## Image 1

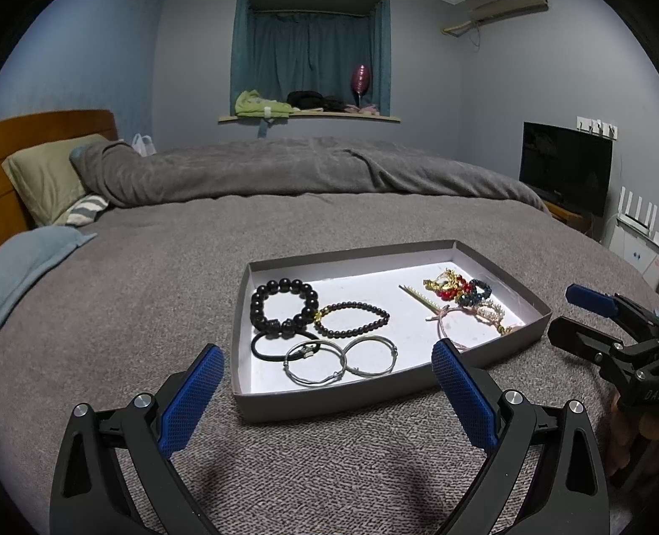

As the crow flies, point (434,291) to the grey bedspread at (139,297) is 376 millimeters.
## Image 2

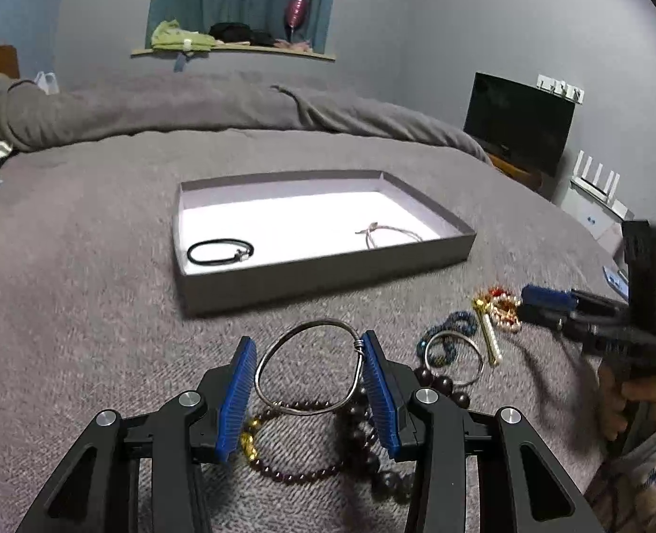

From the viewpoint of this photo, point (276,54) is 1830 millimeters away.
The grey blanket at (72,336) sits 145 millimeters from the camera.
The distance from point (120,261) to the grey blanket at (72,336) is 94 millimeters.
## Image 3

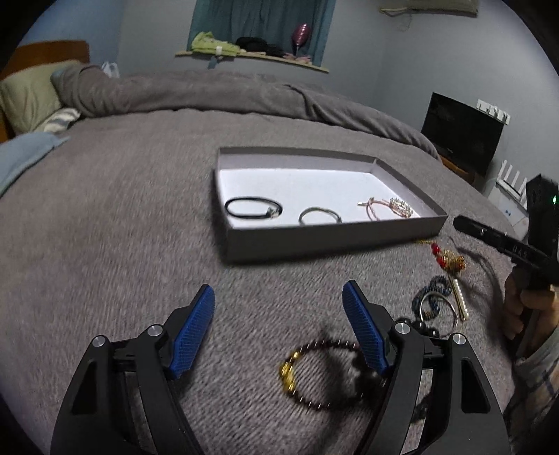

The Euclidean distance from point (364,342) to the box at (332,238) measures 106 millimeters.
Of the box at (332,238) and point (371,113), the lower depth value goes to the box at (332,238).
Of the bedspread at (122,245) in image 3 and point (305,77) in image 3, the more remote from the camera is point (305,77) in image 3.
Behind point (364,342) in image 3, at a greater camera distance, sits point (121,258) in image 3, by 64 millimeters.
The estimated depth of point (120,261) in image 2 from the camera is 220 millimeters.
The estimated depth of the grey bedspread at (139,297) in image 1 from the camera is 274 millimeters.
